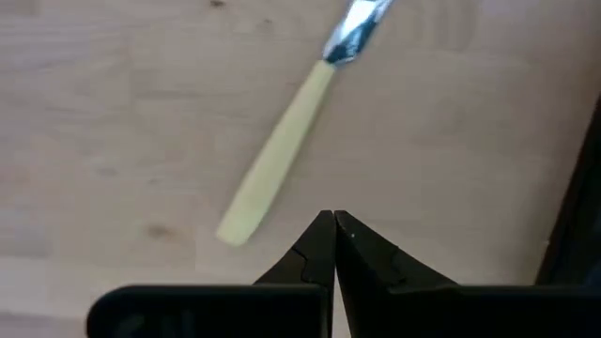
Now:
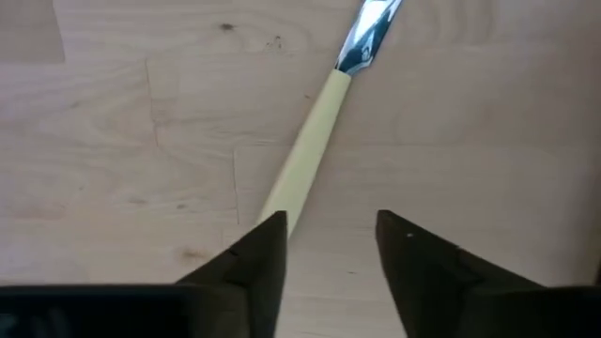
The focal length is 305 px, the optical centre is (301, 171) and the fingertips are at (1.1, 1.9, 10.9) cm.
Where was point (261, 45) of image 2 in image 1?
[250, 27]
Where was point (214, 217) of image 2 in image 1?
[187, 195]
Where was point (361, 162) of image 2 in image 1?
[336, 154]
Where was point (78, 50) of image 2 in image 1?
[53, 6]
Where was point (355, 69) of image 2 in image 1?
[340, 63]
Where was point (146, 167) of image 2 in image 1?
[119, 137]
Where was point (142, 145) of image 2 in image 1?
[117, 113]
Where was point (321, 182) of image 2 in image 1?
[297, 170]
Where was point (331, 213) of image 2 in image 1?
[302, 203]
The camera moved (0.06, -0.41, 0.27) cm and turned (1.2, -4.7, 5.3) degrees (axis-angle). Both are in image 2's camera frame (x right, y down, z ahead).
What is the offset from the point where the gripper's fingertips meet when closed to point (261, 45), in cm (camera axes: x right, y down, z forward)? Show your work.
Same point in image 1: (250, 27)
Lens distortion: small
Corrected for the turn = (250, 27) rotated by (-1.2, 4.7, -5.3) degrees = (263, 40)
Shift in y = 40 - 45 = -5 px, too small to triangulate
Depth by eye ≈ 15.5 cm
Right of the camera = (x - centre x) * depth / focal length = (261 - 301) * 15.5 / 305 = -2.0 cm
Down from the camera = (y - centre y) * depth / focal length = (45 - 171) * 15.5 / 305 = -6.4 cm
Offset = (right, down, depth) - fingertips = (-2.0, -6.4, 15.5) - (1.1, 1.9, 10.9) = (-3.1, -8.3, 4.6) cm
Between the fingers? no
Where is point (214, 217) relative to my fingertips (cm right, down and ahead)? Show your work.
Same point in image 1: (187, 195)
Lens distortion: small
Corrected for the turn = (187, 195) rotated by (-1.2, 4.7, -5.3) degrees = (217, 210)
Shift in y = 210 - 217 = -7 px, too small to triangulate
Depth by eye ≈ 18.2 cm
Right of the camera = (x - centre x) * depth / focal length = (214 - 301) * 18.2 / 305 = -5.2 cm
Down from the camera = (y - centre y) * depth / focal length = (217 - 171) * 18.2 / 305 = 2.7 cm
Offset = (right, down, depth) - fingertips = (-5.2, 2.7, 18.2) - (1.1, 1.9, 10.9) = (-6.3, 0.8, 7.3) cm
Between the fingers? no
